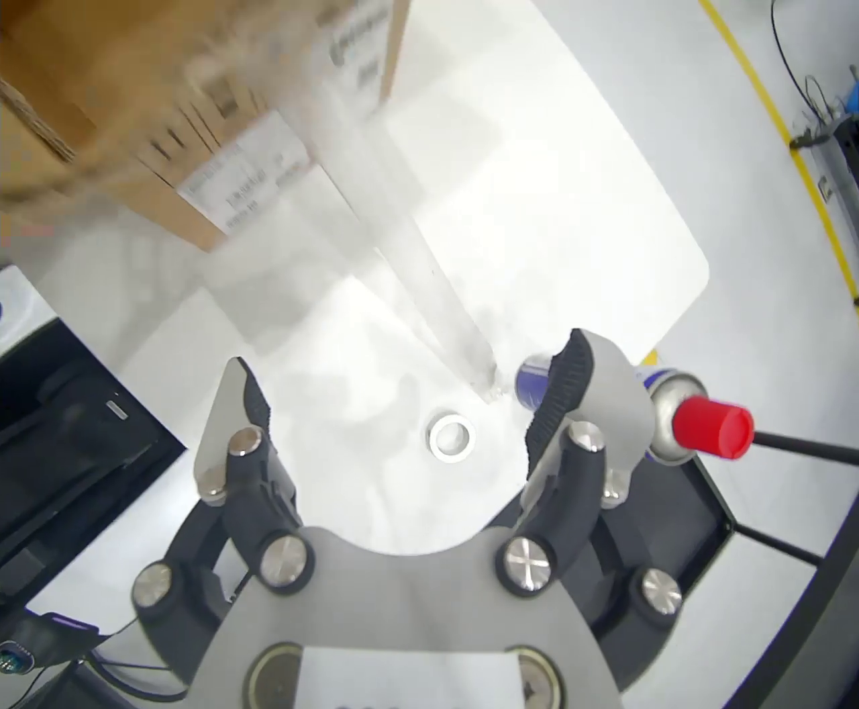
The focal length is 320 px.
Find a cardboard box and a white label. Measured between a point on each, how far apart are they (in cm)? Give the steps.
Cardboard box: at (103, 72), depth: about 26.3 cm
White label: at (245, 176), depth: about 23.6 cm
Difference across the image: about 20.2 cm
Depth difference = 26.3 - 23.6 = 2.7 cm
Straight-line distance = sqrt(difference across the image^2 + depth difference^2) = sqrt(20.2^2 + 2.7^2) = 20.4 cm
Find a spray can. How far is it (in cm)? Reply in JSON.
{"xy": [693, 421], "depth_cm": 18.5}
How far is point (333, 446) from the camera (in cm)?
31.6
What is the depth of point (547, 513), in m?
0.066
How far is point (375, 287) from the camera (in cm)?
32.2
